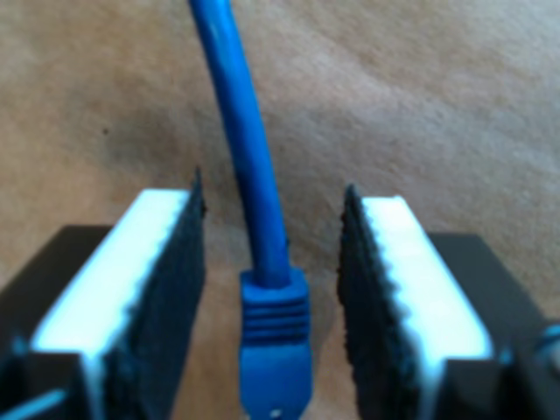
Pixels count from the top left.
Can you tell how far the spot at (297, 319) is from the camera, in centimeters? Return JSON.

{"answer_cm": 9.3}

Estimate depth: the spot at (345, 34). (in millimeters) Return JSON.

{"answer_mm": 99}

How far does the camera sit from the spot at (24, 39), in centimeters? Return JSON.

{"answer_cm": 10.6}

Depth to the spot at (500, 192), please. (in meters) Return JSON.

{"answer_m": 0.102}

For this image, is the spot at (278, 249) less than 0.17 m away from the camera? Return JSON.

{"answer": true}

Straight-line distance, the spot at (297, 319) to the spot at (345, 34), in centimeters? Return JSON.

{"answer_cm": 5.3}

